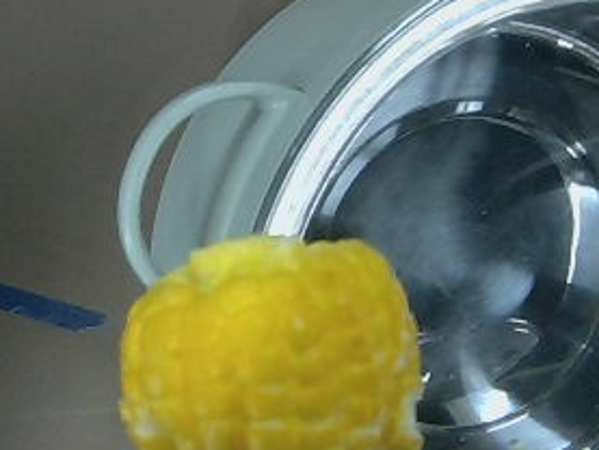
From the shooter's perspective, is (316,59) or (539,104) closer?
(316,59)

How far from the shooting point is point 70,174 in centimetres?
39.7

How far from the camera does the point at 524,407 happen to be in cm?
42.8

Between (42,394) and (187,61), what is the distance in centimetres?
15.0

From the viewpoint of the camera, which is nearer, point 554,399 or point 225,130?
point 225,130

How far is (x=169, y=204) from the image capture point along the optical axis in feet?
1.070

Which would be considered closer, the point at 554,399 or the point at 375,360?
the point at 375,360

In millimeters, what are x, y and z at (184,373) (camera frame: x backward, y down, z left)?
(-154, 23, 18)

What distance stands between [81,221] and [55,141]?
3.5 cm

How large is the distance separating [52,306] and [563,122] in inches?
8.55

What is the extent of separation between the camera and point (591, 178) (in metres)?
0.417

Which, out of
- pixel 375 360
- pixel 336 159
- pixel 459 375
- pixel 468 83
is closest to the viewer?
pixel 375 360

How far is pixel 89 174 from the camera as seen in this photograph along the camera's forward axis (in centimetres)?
40.0

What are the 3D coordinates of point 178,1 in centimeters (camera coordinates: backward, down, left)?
(-39.8, -9.1, 4.9)

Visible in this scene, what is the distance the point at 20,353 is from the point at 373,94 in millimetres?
200

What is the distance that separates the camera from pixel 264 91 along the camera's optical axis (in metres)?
0.301

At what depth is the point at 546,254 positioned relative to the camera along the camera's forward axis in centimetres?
42.5

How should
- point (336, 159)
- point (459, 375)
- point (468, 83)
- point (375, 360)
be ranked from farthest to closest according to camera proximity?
point (459, 375), point (468, 83), point (336, 159), point (375, 360)

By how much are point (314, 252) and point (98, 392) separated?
27.4cm

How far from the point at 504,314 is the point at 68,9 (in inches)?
8.55

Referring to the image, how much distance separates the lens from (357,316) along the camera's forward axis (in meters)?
0.158

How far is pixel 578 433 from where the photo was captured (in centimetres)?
42.0

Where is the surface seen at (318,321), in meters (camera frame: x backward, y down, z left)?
(-0.155, 0.015, -0.003)
